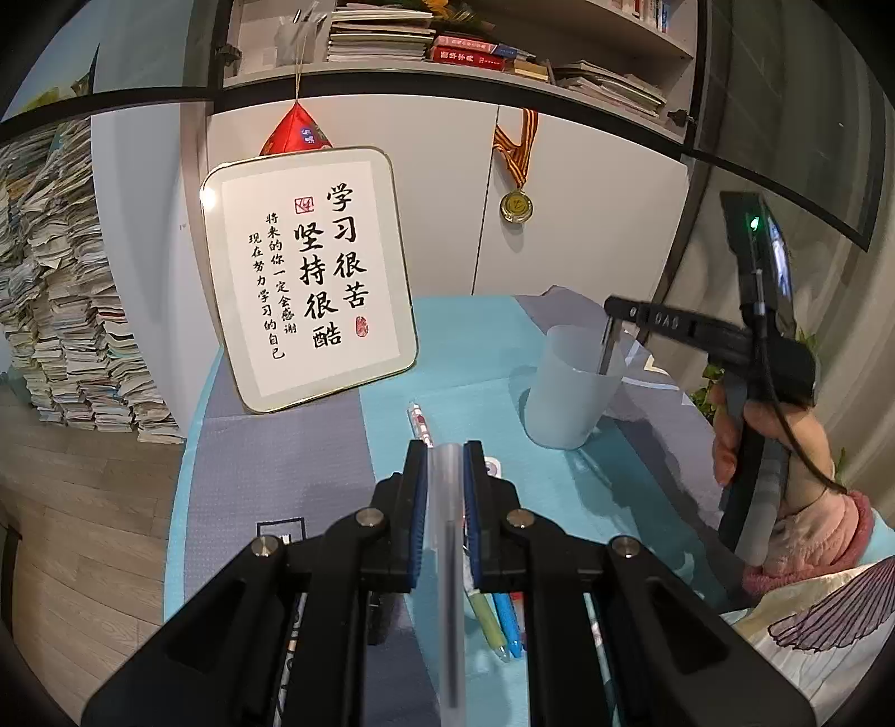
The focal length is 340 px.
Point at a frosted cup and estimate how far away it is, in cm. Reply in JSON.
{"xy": [570, 397], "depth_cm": 26.7}
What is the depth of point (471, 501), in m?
0.092
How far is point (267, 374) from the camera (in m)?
0.291
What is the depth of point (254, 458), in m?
0.257
